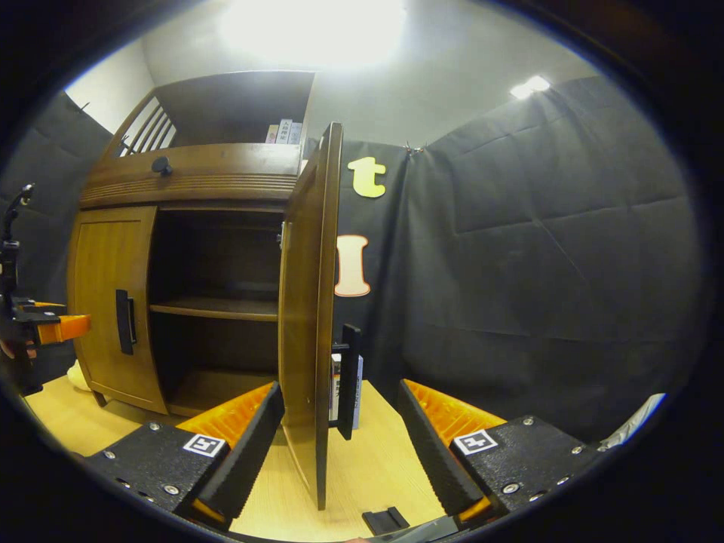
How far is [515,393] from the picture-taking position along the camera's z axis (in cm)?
52.3

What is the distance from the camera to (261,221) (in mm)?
535

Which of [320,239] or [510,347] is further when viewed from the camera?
[510,347]

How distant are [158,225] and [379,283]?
3.349 feet

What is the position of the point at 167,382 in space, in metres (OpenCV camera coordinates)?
(-0.480, 0.318, 0.400)

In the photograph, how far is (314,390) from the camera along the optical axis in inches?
5.78

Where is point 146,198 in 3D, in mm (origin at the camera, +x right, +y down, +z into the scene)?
(-434, -177, 328)

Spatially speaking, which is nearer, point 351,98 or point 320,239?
point 320,239

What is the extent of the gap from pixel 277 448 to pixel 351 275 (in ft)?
3.053

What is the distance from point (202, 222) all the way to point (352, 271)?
797mm

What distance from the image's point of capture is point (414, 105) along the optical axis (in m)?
1.392

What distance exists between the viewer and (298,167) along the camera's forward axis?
441 mm

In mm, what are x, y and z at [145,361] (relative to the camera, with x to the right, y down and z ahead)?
(-439, 210, 316)

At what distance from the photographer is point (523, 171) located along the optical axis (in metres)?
0.627

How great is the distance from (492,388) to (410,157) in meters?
1.386

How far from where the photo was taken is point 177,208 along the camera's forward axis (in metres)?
0.362

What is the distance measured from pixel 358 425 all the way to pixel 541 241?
31.39 inches

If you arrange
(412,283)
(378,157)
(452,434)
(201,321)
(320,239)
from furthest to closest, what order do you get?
(378,157) → (412,283) → (201,321) → (320,239) → (452,434)

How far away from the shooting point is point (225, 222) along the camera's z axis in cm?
52.7

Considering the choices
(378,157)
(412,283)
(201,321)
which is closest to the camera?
(201,321)

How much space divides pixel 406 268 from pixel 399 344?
0.410m

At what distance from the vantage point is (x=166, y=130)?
22.35 inches

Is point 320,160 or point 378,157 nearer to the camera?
point 320,160
